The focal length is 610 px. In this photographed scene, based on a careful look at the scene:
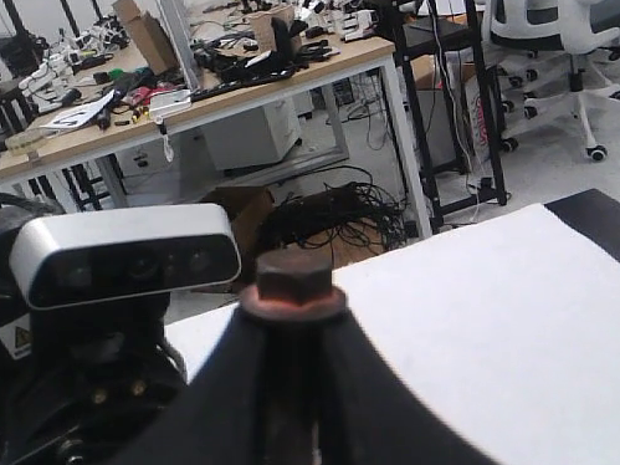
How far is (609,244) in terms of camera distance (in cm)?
65.7

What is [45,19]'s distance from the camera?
14.181 feet

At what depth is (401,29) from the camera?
74.99 inches

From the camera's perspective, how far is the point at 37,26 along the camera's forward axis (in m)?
4.336

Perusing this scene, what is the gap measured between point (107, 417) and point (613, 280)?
54.0cm

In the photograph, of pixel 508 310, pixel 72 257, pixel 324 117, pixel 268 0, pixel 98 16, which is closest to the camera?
pixel 72 257

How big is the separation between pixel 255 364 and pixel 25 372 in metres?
0.176

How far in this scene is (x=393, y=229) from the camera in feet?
6.883

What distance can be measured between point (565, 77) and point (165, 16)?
1.919 meters

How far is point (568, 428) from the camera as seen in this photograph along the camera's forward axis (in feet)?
1.568

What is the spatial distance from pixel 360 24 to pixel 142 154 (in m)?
2.114

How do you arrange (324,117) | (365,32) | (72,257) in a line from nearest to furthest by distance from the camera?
(72,257), (365,32), (324,117)

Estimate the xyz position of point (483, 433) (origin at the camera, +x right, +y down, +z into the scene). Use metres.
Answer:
(0.134, 0.154, 0.493)

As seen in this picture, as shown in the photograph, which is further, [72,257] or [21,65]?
[21,65]

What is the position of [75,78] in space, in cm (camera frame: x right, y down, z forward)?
(-107.4, -70.1, 271.1)

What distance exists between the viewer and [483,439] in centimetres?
48.9

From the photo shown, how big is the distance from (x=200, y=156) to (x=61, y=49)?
1278 mm

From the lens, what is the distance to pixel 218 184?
10.508ft

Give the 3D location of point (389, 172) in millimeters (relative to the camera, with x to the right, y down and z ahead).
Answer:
(363, -276, 2766)

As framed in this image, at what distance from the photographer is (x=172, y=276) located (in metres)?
0.215

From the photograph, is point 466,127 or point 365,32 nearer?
point 365,32

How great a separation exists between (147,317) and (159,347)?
19mm

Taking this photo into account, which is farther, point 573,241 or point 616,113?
point 616,113
